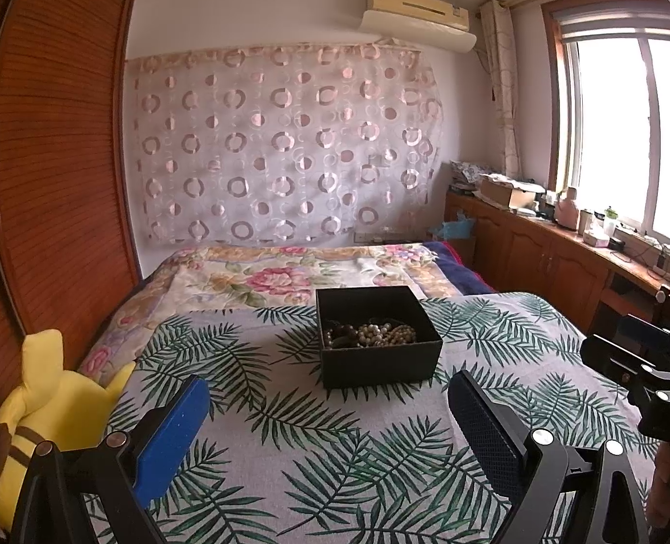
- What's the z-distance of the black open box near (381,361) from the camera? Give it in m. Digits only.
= 0.292
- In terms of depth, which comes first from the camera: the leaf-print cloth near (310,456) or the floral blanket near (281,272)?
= leaf-print cloth
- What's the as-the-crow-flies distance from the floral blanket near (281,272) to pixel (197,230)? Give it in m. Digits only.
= 1.135
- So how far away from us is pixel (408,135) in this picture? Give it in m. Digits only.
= 2.009
